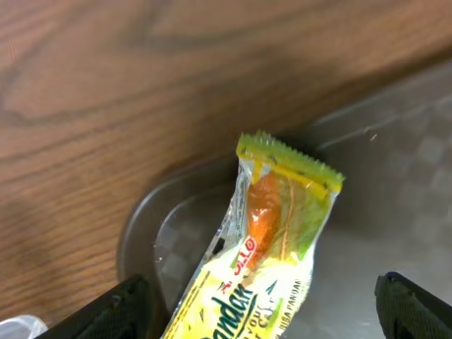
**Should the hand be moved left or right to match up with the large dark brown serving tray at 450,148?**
right

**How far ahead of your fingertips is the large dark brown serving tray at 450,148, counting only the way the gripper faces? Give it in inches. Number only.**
3.2

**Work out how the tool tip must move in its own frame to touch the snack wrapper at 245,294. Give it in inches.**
left by 0.3, then down by 1.6, then forward by 1.5

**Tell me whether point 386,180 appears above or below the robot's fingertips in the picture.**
above

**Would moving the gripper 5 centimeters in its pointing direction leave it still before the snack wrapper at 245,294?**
no

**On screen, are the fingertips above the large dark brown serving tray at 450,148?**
no

